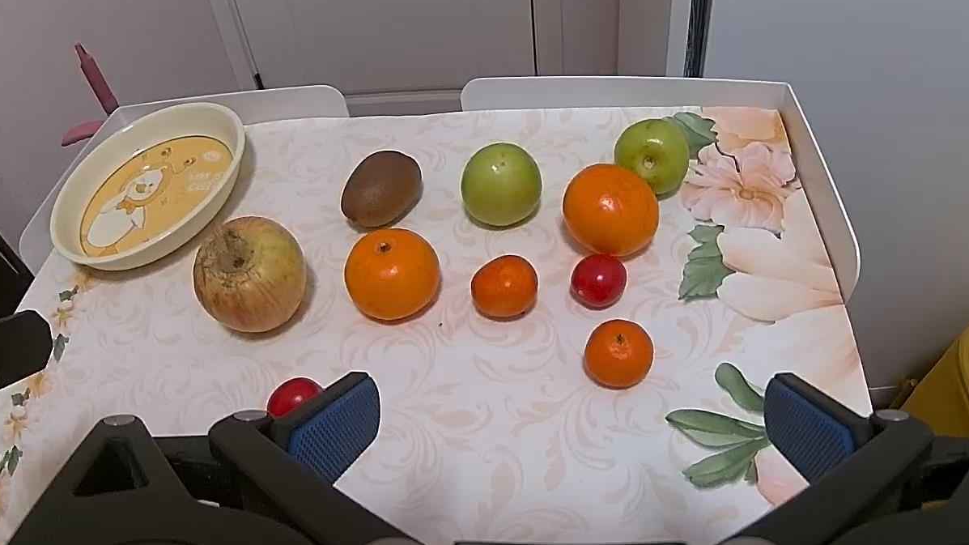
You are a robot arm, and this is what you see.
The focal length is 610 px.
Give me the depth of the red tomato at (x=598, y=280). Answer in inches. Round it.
14 in, roughly.
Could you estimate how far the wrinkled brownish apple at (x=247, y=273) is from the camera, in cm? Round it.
It's about 31 cm away.
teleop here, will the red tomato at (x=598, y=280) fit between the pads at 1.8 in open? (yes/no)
yes
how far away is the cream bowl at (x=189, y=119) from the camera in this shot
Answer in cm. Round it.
48 cm.
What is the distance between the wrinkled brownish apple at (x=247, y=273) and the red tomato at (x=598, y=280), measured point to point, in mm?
Approximately 207 mm.
